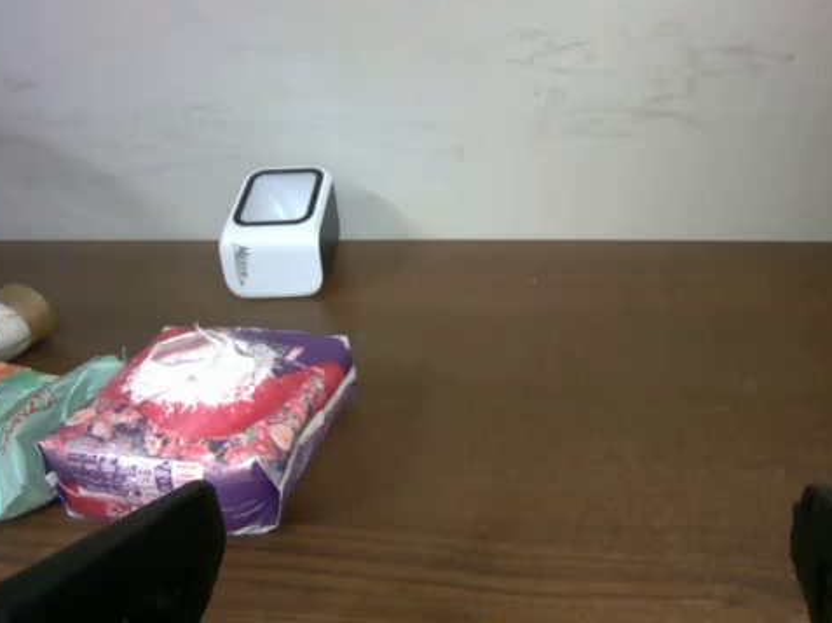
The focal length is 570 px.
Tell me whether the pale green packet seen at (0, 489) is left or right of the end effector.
left
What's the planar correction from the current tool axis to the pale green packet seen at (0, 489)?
left by 10.0 inches, down by 5.1 inches
